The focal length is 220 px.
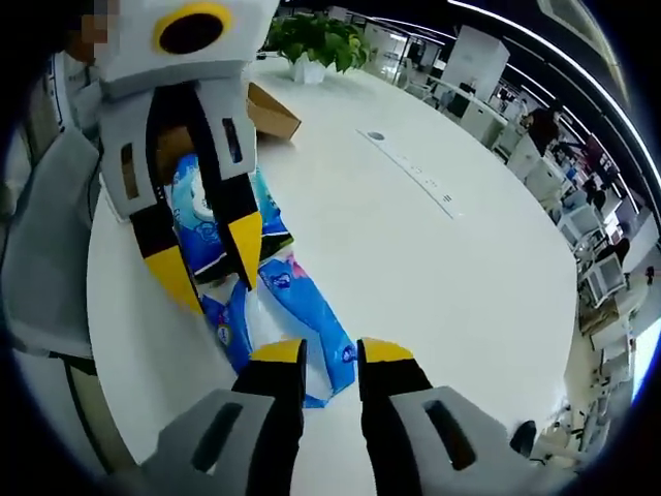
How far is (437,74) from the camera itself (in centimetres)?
354.3

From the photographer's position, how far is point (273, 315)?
0.147 metres

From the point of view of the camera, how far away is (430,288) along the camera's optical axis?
24.7 centimetres

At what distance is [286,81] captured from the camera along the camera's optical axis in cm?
62.7

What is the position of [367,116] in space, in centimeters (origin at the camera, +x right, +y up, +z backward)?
(9.6, 34.6, -51.0)

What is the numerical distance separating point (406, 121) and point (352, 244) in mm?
513

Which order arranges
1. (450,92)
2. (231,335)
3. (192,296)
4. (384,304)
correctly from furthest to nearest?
(450,92) → (384,304) → (231,335) → (192,296)

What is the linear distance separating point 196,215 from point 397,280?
0.233 metres

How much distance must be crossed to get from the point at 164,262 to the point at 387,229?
0.259 meters

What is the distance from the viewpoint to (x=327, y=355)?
0.137 meters

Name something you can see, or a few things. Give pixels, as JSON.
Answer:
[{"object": "shoe box", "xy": [270, 109]}]

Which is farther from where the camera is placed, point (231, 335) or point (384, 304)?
point (384, 304)

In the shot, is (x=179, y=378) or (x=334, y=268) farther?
(x=334, y=268)

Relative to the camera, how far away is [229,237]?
0.109 metres

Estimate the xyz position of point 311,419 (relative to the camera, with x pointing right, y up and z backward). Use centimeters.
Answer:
(-1.8, -15.7, -14.8)

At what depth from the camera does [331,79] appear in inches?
28.41

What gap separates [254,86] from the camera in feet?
1.386

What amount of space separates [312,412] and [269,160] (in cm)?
34.7
